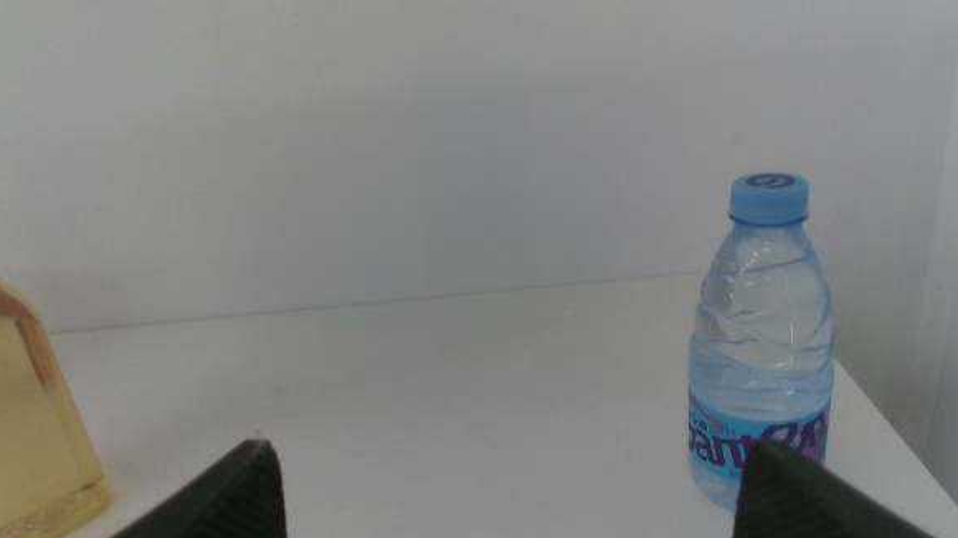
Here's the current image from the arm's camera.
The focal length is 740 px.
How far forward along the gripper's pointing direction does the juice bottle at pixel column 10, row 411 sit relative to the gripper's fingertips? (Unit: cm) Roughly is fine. 24
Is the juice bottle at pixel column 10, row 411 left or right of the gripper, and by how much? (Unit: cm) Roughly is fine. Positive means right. -24
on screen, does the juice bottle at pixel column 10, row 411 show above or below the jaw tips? above
